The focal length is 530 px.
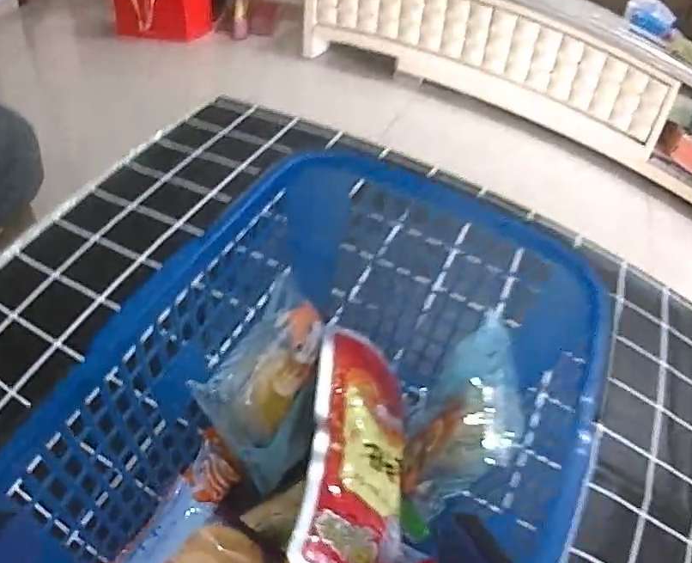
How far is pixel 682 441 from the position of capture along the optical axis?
1.047 feet

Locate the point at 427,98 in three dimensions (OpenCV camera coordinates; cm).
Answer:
(26.1, -54.9, 150.9)

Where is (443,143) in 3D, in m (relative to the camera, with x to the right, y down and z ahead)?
(0.264, -0.364, 1.342)

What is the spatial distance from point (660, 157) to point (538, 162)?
425 mm

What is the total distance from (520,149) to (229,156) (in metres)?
1.132

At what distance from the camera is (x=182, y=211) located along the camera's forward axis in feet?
1.346

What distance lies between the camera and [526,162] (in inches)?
53.10

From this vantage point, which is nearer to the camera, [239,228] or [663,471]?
[239,228]

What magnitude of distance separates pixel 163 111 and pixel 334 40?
59.1 cm

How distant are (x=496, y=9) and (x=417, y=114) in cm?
39.3

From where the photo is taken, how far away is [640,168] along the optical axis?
1.370 metres

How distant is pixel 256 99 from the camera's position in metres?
1.402

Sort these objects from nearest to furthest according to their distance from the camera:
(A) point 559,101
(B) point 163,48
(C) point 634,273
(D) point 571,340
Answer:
(D) point 571,340
(C) point 634,273
(A) point 559,101
(B) point 163,48

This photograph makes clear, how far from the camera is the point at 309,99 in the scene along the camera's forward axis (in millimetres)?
1424

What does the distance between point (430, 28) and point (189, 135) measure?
3.811ft

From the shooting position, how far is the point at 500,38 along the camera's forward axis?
1329 millimetres

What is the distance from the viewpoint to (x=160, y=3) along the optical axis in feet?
5.160

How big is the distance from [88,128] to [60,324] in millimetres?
1154

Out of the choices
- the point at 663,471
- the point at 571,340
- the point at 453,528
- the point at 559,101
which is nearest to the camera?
the point at 453,528

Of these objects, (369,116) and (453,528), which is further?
(369,116)

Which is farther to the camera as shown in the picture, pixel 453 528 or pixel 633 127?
pixel 633 127

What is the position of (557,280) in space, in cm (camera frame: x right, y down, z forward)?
(9.9, -0.4, 23.3)

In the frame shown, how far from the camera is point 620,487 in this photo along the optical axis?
0.945 ft
